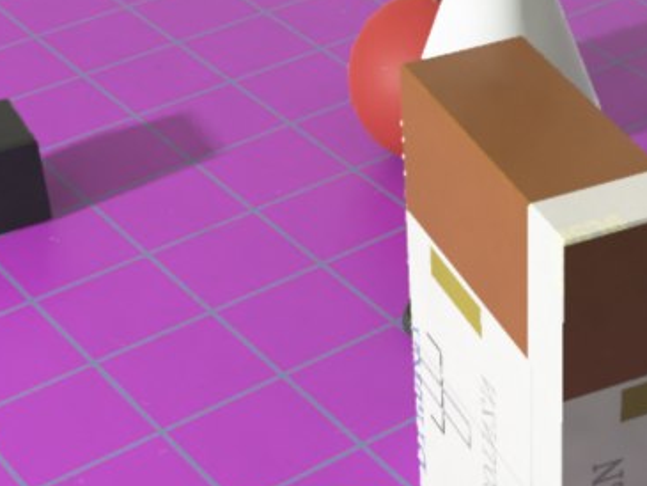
Q: From this vantage point, how far off is the spot at [607, 391]? In m, please. No need to be exact. Just the number.
A: 0.42
Q: Depth reading at the spot at [341, 353]? In m, please. No need to be exact. Just the number.
A: 0.66
Q: is the spot at [31, 203] closer than 0.42 meters to the camera
(yes/no)
A: No
Q: Is the gap between the camera and the spot at [493, 286] smaller than 0.2 meters? (yes/no)
A: No
